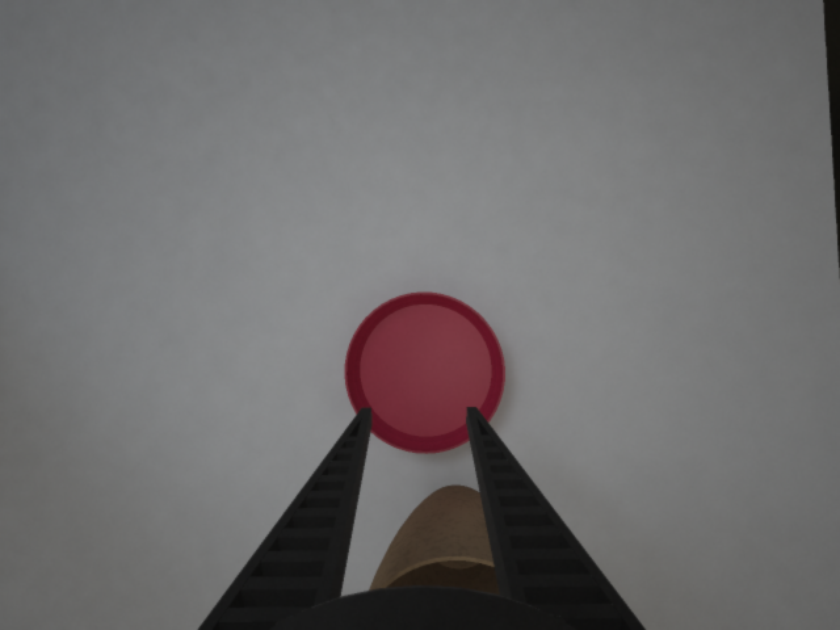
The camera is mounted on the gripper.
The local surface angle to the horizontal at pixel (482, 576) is 74 degrees.
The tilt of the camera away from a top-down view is 5 degrees.
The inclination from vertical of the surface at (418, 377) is 90 degrees.
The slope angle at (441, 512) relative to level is 83 degrees.
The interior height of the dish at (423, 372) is 1 cm.
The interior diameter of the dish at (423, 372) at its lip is 7 cm.
